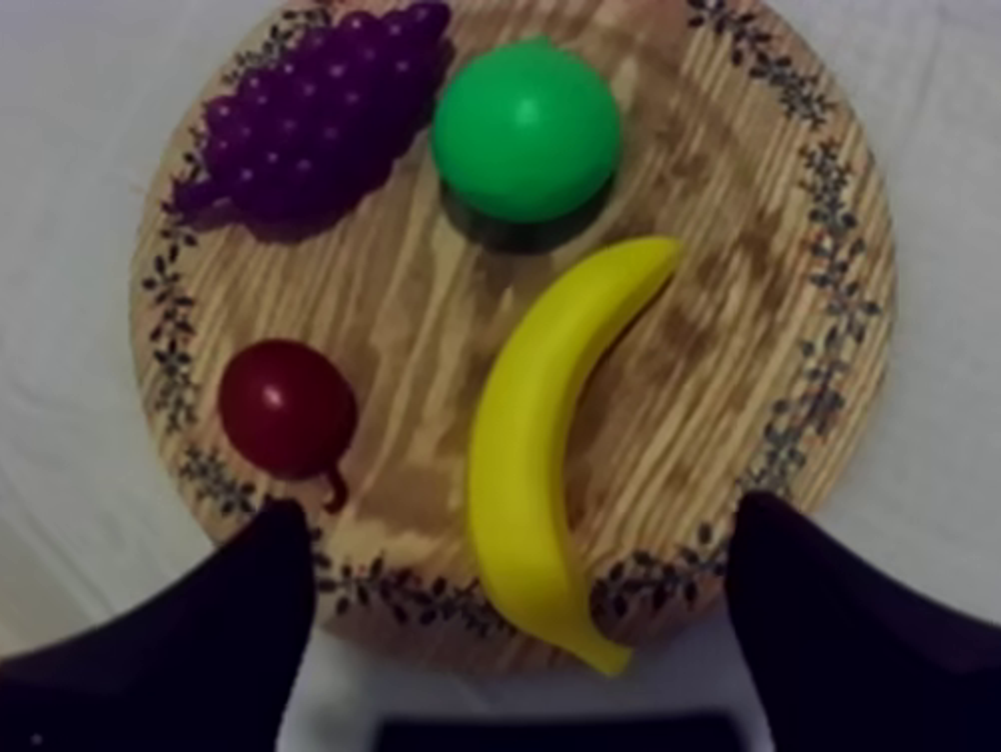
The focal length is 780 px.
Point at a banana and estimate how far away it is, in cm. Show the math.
Position in the image: (532, 575)
Edges: (539, 638), (584, 261)
Span in pixels = √((584 − 539)² + (638 − 261)²) = 380 px
Real span ≈ 13.8 cm
Distance from the camera = focal length × real span / span in pixels = 780 × 13.8 / 380 = 28.3 cm
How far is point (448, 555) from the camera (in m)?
0.30
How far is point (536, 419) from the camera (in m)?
0.27
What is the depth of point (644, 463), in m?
0.29
